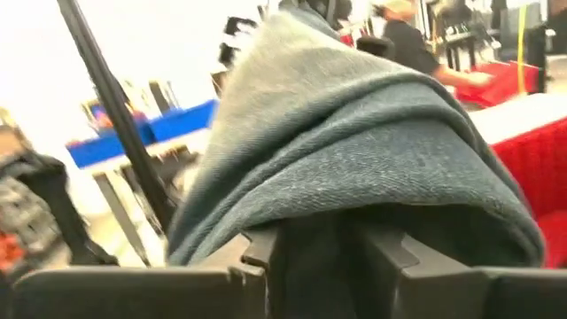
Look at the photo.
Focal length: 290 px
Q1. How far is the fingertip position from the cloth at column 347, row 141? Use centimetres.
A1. 3.6

